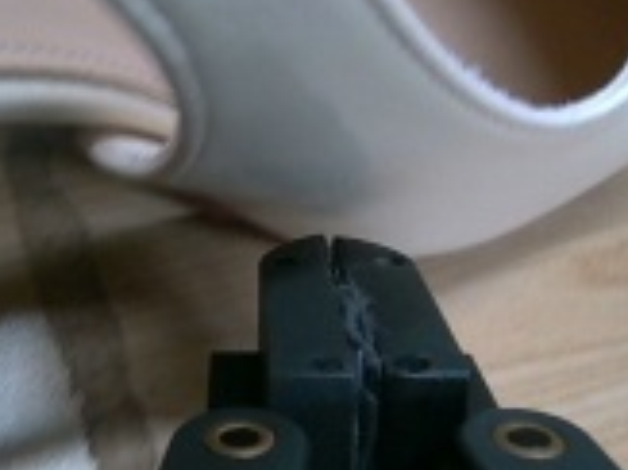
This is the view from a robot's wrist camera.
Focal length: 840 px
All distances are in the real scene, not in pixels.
Question: How much distance lies between the spot at pixel (421, 394) and the spot at pixel (329, 317), point to point?
Answer: About 0.5 inches, straight-line.

Question: quick q: the spot at pixel (67, 263) farther from cam than the spot at pixel (329, 317)?
Answer: yes

Question: distance from camera to the spot at pixel (421, 394)?
Answer: 3.1 inches, roughly.

